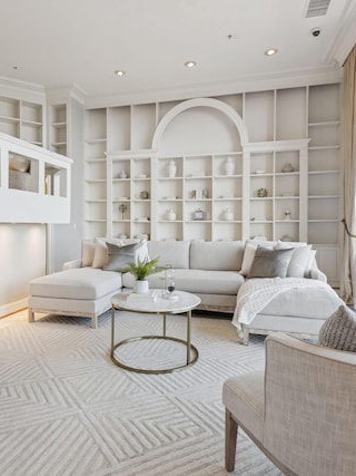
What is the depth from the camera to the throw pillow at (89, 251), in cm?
452.3
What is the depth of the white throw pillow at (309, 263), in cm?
366.4
